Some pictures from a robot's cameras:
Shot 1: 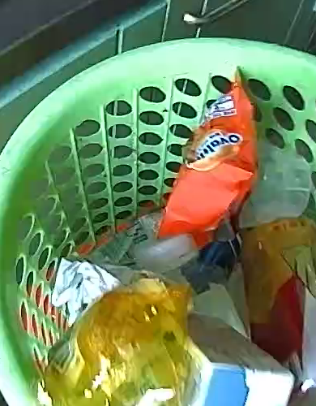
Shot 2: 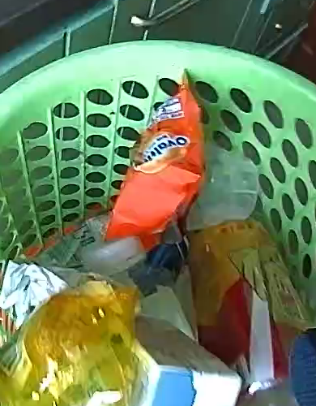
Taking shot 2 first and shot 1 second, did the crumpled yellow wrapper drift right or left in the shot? right
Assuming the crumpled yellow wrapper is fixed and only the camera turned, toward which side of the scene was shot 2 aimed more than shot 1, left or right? right
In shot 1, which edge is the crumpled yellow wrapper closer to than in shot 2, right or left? right
